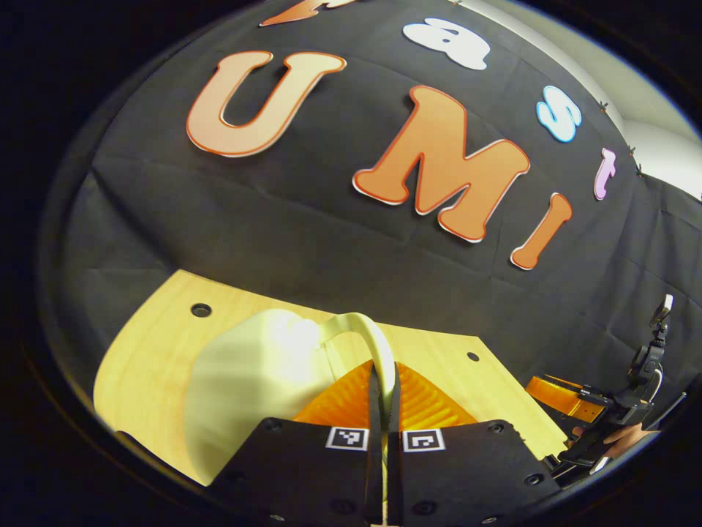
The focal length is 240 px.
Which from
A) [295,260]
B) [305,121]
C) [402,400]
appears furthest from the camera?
[295,260]

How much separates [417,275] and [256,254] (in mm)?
409

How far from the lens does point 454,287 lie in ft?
1.906

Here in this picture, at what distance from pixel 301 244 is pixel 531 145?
2.077 feet

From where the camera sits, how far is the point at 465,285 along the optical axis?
579 mm

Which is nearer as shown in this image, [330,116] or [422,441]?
[422,441]

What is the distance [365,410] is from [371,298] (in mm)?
538

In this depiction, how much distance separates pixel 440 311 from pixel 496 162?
1.579 ft

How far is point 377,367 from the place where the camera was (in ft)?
0.395

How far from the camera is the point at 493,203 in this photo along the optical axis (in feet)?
1.523

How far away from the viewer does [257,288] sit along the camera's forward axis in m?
0.593

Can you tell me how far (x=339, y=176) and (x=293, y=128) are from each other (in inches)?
6.22

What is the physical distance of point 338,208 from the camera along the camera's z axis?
1.629 feet

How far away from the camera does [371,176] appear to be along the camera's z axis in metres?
0.459

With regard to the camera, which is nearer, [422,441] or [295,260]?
[422,441]

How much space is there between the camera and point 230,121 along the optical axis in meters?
0.360

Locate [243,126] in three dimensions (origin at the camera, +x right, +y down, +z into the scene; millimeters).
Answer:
(-238, -318, 372)

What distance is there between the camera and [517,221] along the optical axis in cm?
47.5

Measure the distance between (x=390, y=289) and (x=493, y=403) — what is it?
0.496m

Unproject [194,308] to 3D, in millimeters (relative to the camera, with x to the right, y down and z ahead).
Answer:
(-435, 133, 529)

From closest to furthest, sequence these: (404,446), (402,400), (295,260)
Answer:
(404,446)
(402,400)
(295,260)

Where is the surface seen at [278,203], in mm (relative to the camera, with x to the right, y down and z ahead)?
(-161, -147, 482)

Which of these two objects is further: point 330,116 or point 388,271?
point 388,271
